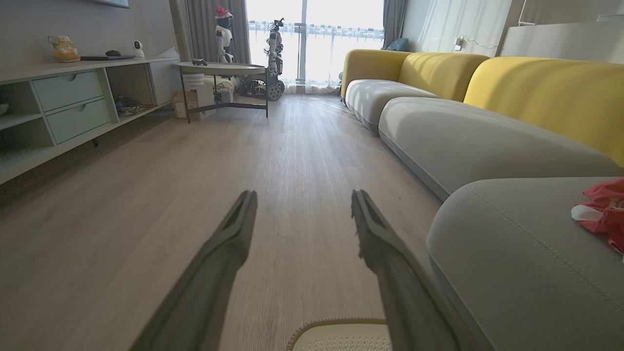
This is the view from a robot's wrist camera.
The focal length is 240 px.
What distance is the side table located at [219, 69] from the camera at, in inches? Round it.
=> 75 in
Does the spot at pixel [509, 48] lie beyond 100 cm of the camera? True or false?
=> true
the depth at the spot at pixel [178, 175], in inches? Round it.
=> 48 in
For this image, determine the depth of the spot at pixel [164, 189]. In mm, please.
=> 1102 mm
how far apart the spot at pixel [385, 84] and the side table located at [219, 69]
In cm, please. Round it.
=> 145 cm
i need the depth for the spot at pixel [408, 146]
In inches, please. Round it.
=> 52 in
